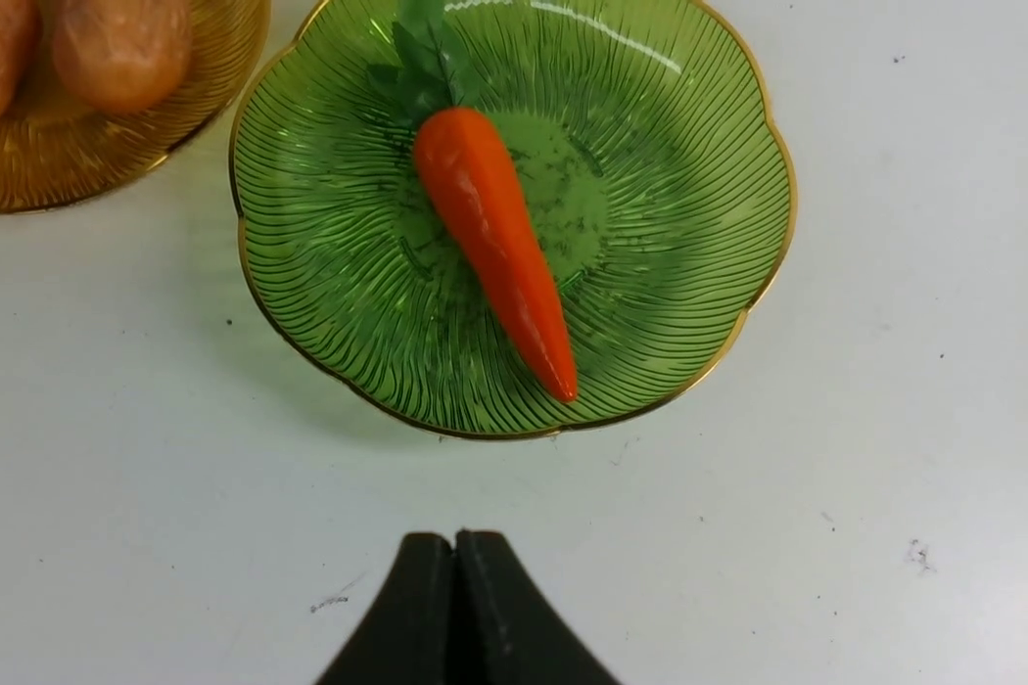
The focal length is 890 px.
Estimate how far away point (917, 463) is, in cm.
39.7
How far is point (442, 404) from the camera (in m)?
0.374
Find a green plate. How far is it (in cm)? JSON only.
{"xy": [624, 104], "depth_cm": 41.3}
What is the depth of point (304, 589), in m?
0.380
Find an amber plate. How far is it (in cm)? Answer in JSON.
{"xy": [63, 153], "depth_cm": 40.3}
